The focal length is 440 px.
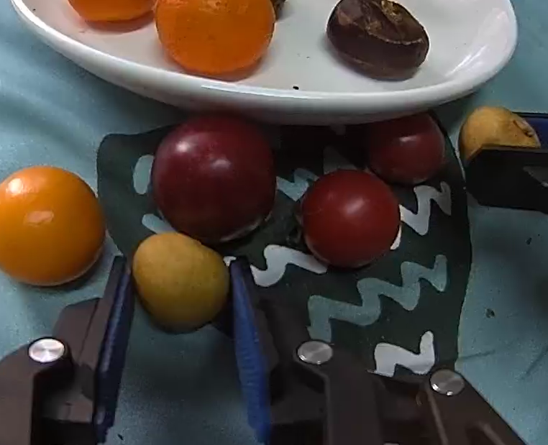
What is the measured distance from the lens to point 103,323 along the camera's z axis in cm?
8.8

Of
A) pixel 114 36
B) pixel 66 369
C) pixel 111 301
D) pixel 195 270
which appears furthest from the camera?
pixel 114 36

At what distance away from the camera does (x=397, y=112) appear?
13.1 centimetres

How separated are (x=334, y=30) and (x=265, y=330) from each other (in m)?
0.124

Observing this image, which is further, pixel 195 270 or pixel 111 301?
pixel 195 270

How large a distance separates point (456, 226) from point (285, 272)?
0.231ft

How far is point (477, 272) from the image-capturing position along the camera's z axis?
151 millimetres

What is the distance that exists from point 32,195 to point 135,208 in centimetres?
3.9

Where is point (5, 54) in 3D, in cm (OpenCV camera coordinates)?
(-12.0, -7.5, 16.3)

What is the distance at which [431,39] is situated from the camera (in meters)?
0.199

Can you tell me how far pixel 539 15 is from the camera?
0.248m

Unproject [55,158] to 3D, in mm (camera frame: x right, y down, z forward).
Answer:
(-78, -22, 144)

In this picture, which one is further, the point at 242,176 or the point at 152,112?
the point at 152,112

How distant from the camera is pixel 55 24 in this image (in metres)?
0.148

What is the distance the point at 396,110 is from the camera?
0.127 meters

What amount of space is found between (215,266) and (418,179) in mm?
83

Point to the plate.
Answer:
(477, 63)

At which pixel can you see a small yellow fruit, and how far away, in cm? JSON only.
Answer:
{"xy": [179, 291], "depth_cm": 11.4}

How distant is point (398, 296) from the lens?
0.463ft
